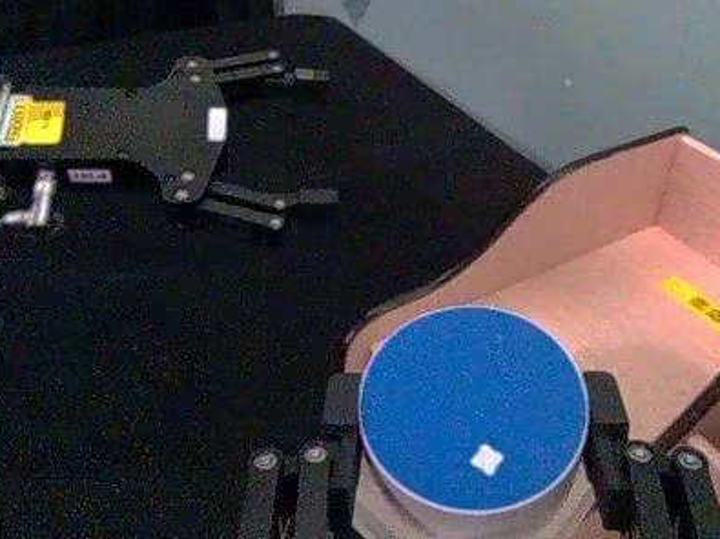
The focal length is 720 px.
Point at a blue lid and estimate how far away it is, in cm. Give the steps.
Position in the image: (473, 410)
Endpoints: (360, 409), (587, 409)
Apparent size = 587 - 360 = 227 px
Physical size ≈ 4.6 cm
Depth = focal length × physical size / apparent size = 720 × 4.6 / 227 = 14.6 cm
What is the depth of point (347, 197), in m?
0.531
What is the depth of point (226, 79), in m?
0.359
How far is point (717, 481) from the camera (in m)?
0.228
